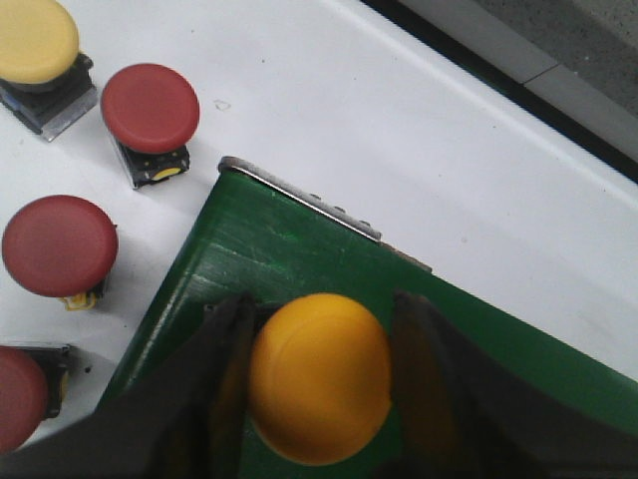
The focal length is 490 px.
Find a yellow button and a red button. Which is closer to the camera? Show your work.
Yellow button: at (320, 361), depth ≈ 11.4 cm
Red button: at (150, 102), depth ≈ 20.0 cm
Depths: 11.4 < 20.0
Closer to the camera: yellow button
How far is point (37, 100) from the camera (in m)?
0.218
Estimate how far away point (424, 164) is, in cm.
33.1
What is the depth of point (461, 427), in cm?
8.0
